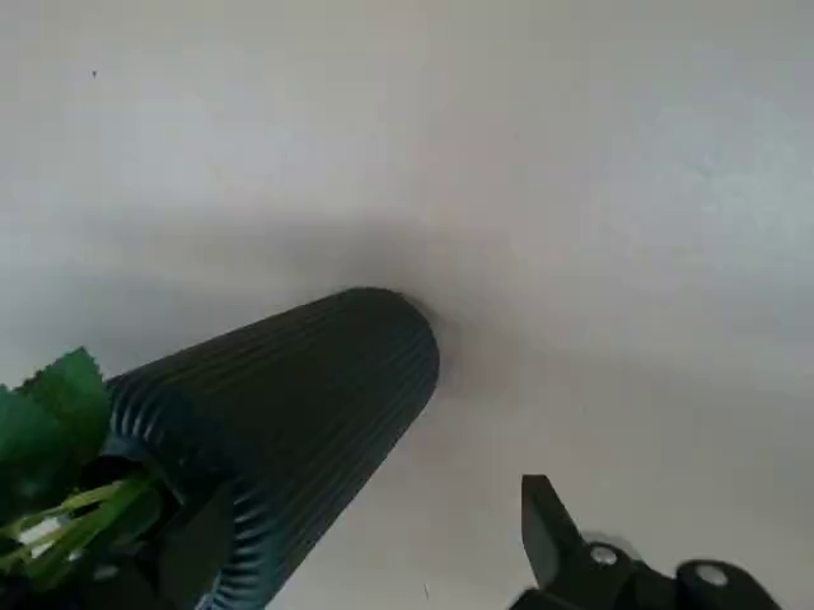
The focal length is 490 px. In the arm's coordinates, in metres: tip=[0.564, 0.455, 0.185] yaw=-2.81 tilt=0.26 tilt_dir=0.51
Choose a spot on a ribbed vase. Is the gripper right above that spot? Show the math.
Ribbed vase: at (294, 407)
Where the gripper would land: (464, 349)
Offset right in the image: about -0.037 m
Offset up in the image: about 0.016 m (measured parallel to the ground, though from here the point appears below the landing spot)
Image right, in the arm's axes = (cos(yaw), sin(yaw)) = (cos(-2.81), sin(-2.81)) = (-0.946, -0.326)
Image up, in the arm's axes = (-sin(yaw), cos(yaw)) = (0.326, -0.946)
Move = offset right * image right + offset up * image up = -0.037 * (-0.946, -0.326) + 0.016 * (0.326, -0.946) = (0.040, -0.003) m
Goal = tip + move = (0.564, 0.455) + (0.040, -0.003) = (0.604, 0.452) m
Length of the move = sqrt(0.040^2 + (-0.003)^2) = 0.040 m
Lined up (within 0.02 m)? 0.040 >= 0.02, so no
